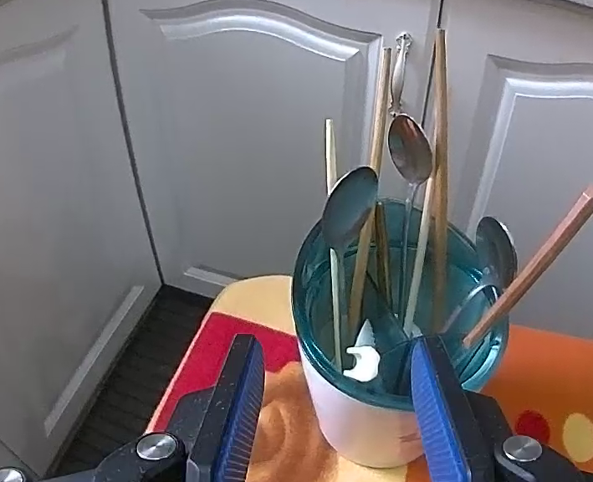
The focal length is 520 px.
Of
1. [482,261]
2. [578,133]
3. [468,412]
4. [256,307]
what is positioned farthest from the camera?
[578,133]

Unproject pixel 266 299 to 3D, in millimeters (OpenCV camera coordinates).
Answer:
(-26, 50, 435)

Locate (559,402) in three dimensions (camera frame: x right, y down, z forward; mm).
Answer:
(203, 127, 352)

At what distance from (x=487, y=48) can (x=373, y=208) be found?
0.341 m

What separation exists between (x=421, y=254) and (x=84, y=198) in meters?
0.584

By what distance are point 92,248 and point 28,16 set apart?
1.253 ft

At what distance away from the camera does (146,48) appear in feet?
2.181

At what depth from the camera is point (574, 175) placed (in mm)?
575

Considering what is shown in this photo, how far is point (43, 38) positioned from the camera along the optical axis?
546mm

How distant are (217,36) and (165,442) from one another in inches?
24.26

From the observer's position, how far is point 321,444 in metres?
0.338

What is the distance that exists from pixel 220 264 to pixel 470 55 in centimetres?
57.6

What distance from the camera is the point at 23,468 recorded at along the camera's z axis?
670mm

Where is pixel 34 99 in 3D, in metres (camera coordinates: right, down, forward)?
(-0.328, -0.173, 0.566)

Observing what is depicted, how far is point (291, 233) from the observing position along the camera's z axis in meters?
0.809

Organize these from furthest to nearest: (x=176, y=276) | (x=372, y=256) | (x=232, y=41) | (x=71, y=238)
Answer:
(x=176, y=276) > (x=71, y=238) > (x=232, y=41) > (x=372, y=256)

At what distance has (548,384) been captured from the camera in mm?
364

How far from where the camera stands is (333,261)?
0.967 ft

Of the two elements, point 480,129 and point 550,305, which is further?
point 550,305

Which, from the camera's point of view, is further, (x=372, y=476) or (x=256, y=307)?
(x=256, y=307)

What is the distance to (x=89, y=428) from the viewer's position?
0.839 metres

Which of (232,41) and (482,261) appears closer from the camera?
(482,261)

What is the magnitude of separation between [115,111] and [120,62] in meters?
0.081
